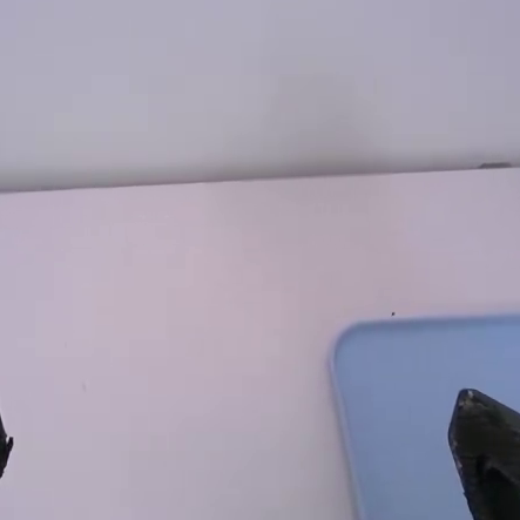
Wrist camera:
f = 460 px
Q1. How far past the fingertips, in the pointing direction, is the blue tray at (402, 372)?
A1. 19.9 centimetres

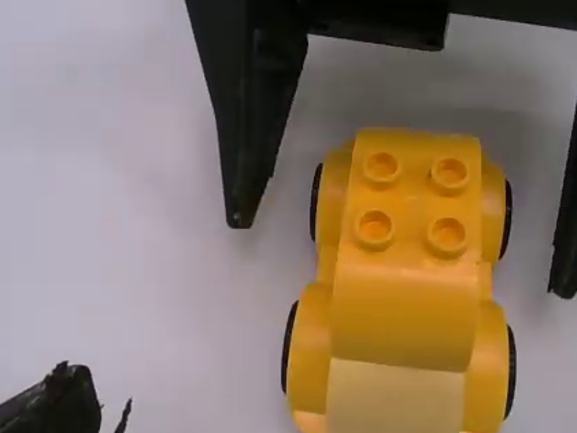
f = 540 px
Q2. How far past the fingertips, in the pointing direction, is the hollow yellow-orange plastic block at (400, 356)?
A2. 2.4 centimetres

